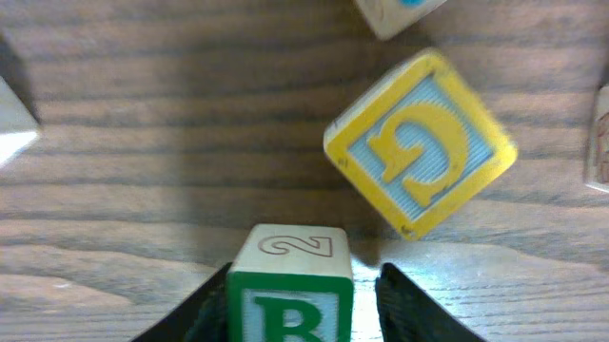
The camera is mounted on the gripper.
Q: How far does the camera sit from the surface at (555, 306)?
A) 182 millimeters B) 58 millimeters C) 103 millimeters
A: C
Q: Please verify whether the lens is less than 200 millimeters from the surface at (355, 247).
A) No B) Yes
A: B
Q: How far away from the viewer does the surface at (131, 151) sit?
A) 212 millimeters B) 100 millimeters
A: B
